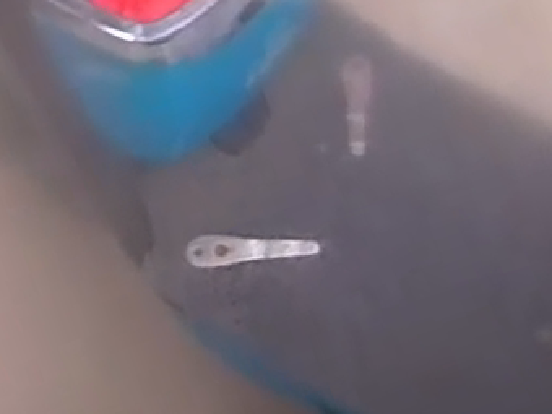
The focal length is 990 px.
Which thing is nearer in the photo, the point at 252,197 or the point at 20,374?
the point at 252,197

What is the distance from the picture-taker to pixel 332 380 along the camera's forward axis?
2.415 ft

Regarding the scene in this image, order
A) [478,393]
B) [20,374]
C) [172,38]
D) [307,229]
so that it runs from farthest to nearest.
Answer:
[20,374], [307,229], [478,393], [172,38]

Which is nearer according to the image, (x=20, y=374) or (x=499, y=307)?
(x=499, y=307)

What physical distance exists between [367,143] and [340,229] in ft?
0.247

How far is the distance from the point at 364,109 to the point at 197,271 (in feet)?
0.613

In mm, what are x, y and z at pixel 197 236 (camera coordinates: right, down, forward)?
(-59, 22, 752)

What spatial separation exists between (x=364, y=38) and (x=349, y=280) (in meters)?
0.216

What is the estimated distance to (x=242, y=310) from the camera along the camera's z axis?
2.452 feet

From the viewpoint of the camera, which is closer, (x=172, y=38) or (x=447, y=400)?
(x=172, y=38)

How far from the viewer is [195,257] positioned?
0.743 m

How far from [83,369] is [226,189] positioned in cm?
37.1

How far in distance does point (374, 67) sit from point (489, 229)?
17.0 centimetres

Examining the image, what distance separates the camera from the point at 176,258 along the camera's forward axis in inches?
28.99

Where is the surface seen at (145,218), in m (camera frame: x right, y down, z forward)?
(-0.095, 0.008, 0.725)

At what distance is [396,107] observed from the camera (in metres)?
0.792

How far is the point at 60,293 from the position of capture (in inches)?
41.86

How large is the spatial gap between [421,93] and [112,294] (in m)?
0.427

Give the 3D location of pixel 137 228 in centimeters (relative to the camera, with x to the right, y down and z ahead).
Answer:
(-10.1, 1.5, 72.7)

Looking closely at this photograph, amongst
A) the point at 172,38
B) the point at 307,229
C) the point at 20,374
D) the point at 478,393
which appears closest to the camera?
the point at 172,38

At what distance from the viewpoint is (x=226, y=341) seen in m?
0.748

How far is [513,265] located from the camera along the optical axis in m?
0.718

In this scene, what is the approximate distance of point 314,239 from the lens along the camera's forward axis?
0.749 metres
